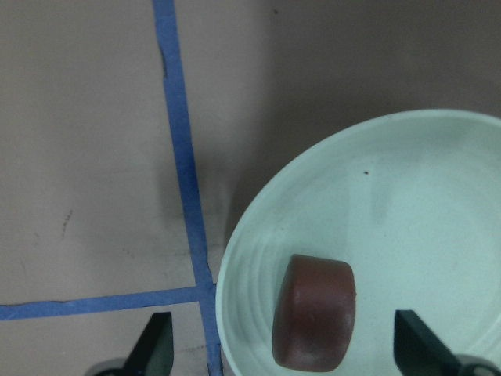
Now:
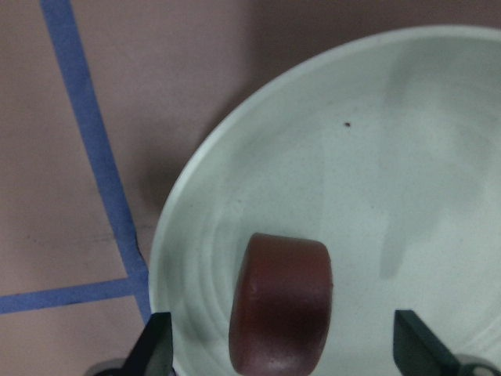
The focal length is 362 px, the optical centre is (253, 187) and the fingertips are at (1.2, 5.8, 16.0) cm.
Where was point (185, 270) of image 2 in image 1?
[239, 283]
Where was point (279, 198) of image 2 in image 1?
[312, 227]
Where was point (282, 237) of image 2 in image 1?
[315, 258]
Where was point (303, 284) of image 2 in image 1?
[332, 296]
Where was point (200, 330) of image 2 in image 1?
[247, 333]
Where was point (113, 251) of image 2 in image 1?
[188, 264]
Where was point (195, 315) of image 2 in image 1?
[243, 320]
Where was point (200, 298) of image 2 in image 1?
[247, 307]
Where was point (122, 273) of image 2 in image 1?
[192, 282]
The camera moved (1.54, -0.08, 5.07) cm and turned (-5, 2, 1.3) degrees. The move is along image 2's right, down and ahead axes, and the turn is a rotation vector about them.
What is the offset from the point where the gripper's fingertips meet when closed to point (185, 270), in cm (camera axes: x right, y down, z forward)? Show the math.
Match in image 1: (239, 283)
Lens distortion: small
Without the rotation = (239, 283) rotated by (5, -2, -1.3) degrees = (228, 250)
Shift in x = 228 − 185 = 43 px
Pixels from centre = 228 − 253 = -25 px
Depth = (focal length × move right − pixels from centre × move ahead) / shift = (362 × 1.54 − (-25) × 5.07) / 43 = (557.48 − (-126.75)) / 43 = 684.23 / 43 = 15.9 cm
Right of the camera = (x − centre x) × depth / focal length = (185 − 253) × 15.9 / 362 = -3.0 cm
Down from the camera = (y − centre y) × depth / focal length = (270 − 187) × 15.9 / 362 = 3.6 cm
From the fingertips = (right, down, depth) − fingertips = (-3.0, 3.6, 15.9) − (1.2, 5.8, 16.0) = (-4.2, -2.2, -0.1) cm
If I closed now, would that point be between the fingertips? no
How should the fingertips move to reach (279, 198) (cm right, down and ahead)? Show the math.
Match in image 1: (312, 227)
Lens distortion: small
Without the rotation = (312, 227) rotated by (5, -2, -1.3) degrees = (299, 194)
Shift in x = 299 − 279 = 20 px
Pixels from centre = 299 − 253 = 46 px
Depth = (focal length × move right − pixels from centre × move ahead) / shift = (362 × 1.54 − 46 × 5.07) / 20 = (557.48 − 233.22) / 20 = 324.26 / 20 = 16.2 cm
Right of the camera = (x − centre x) × depth / focal length = (279 − 253) × 16.2 / 362 = 1.2 cm
Down from the camera = (y − centre y) × depth / focal length = (198 − 187) × 16.2 / 362 = 0.5 cm
From the fingertips = (right, down, depth) − fingertips = (1.2, 0.5, 16.2) − (1.2, 5.8, 16.0) = (0.0, -5.3, 0.2) cm
If I closed now, would that point be between the fingertips? no
